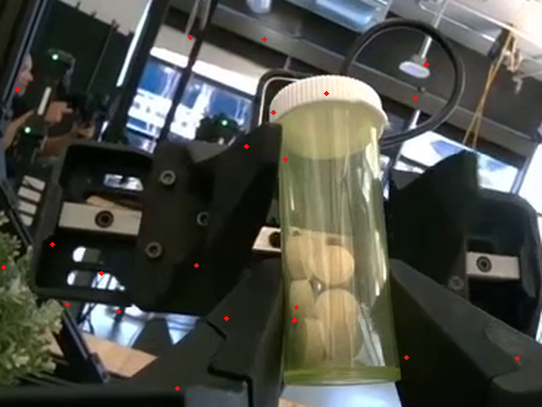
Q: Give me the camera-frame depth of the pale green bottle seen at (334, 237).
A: ~9.0 cm
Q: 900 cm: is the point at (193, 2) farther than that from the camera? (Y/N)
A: N
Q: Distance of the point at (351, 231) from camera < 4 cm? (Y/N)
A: N
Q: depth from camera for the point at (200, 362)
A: ~6.3 cm
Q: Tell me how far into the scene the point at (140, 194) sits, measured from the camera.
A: ~16.7 cm
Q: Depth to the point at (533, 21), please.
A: ~321.1 cm
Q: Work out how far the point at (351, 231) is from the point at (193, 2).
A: ~394.7 cm
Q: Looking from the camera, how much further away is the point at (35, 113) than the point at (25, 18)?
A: ~119.4 cm
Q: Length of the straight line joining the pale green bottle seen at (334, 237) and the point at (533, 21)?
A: ~383.2 cm
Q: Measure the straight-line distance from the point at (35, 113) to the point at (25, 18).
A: ~132.4 cm
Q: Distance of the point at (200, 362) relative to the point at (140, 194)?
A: ~11.3 cm
